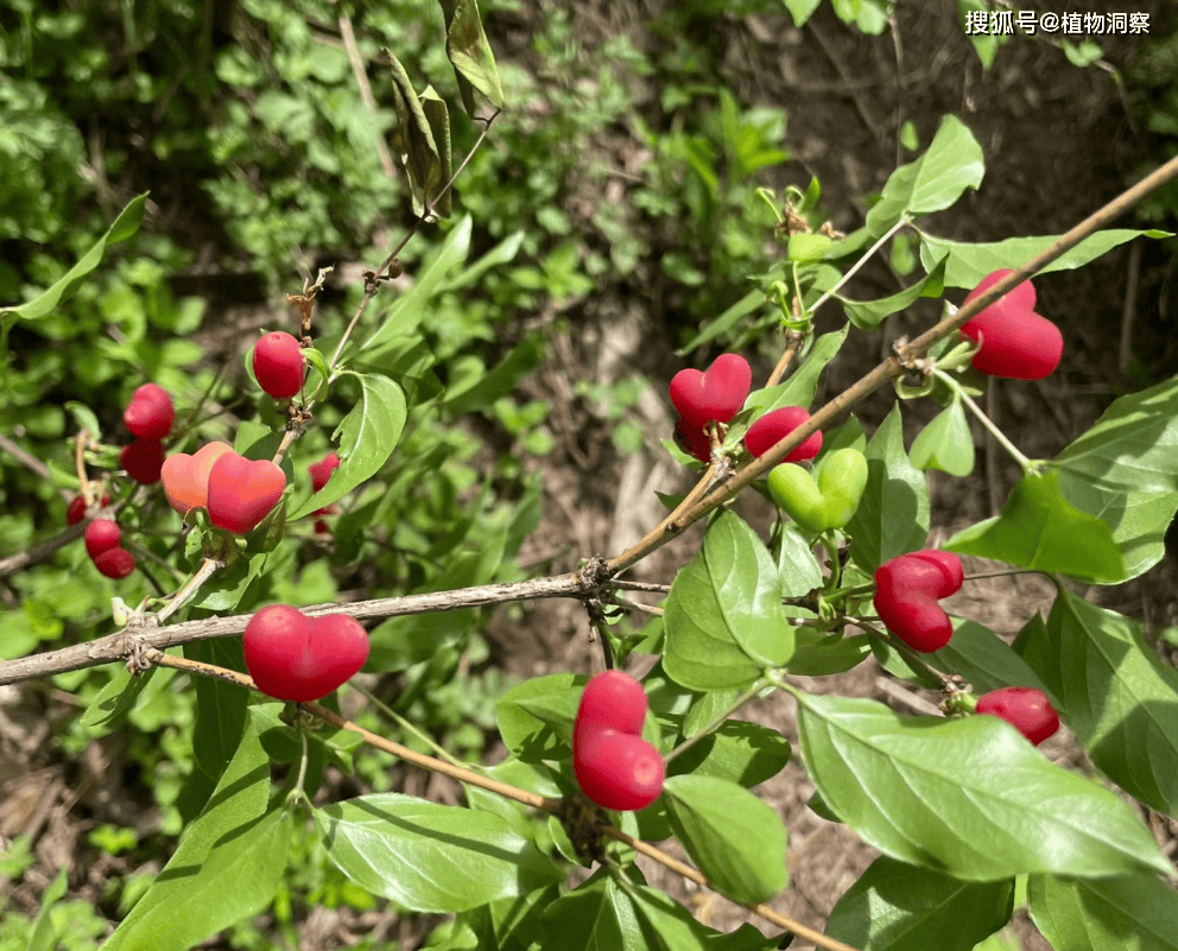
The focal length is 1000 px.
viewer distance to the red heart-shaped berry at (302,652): 4.3 in
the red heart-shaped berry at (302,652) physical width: 0.5 in
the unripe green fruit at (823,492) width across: 0.4 in
